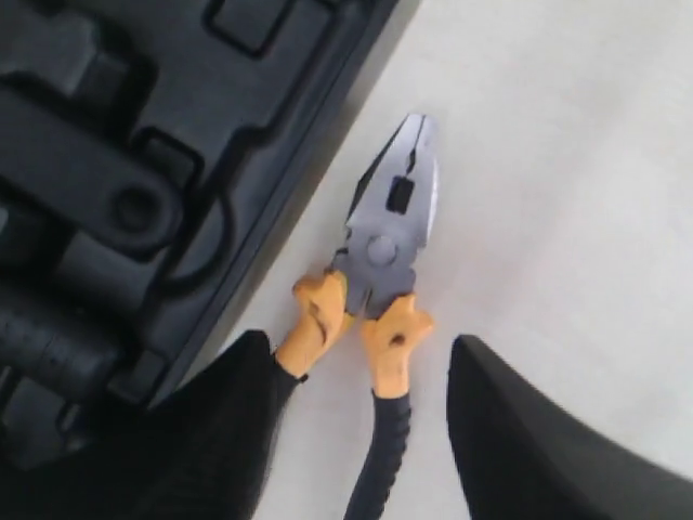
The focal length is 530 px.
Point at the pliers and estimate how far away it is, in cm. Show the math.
Pixel: (390, 233)
Opposite edges: (295, 297), (433, 328)
Span in the image = sqrt((433 - 295)^2 + (328 - 297)^2) = 141 px
Actual span: about 4.4 cm
Depth = focal length * actual span / span in the image = 530 * 4.4 / 141 = 16.5 cm
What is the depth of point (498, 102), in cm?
17.3
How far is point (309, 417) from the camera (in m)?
0.186
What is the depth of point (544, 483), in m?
0.066
